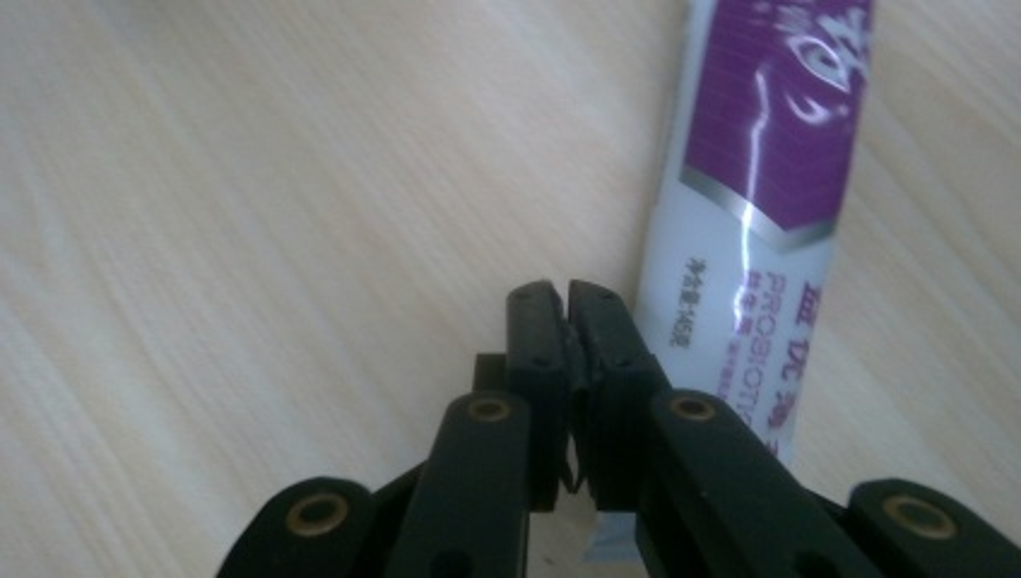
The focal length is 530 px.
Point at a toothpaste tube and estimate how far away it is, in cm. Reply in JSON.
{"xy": [738, 244], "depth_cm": 11.0}
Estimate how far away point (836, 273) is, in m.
0.12
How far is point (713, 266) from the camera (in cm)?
11.2
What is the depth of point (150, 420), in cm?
12.8
